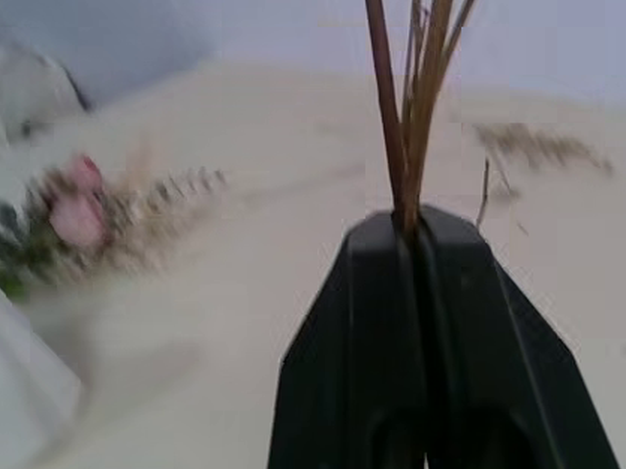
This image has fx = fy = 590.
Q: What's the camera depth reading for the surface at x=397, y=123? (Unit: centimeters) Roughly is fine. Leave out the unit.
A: 9
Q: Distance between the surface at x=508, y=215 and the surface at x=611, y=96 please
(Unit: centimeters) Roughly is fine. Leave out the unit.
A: 22
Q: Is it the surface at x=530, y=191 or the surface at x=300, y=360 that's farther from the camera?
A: surface at x=530, y=191
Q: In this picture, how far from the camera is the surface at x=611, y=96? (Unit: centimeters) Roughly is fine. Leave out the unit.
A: 57
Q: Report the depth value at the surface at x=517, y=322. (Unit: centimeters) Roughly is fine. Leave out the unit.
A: 7
